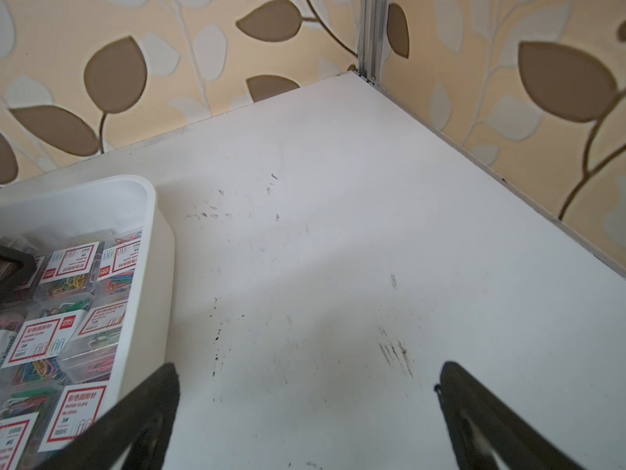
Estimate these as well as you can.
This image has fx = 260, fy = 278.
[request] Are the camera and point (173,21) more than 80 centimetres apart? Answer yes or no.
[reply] No
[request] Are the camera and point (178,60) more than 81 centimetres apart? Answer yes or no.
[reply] No
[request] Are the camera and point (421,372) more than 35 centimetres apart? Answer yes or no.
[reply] No
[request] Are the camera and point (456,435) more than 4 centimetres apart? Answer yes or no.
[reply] Yes
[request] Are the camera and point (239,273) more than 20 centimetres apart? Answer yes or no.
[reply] Yes
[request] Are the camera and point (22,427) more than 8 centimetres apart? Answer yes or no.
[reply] Yes
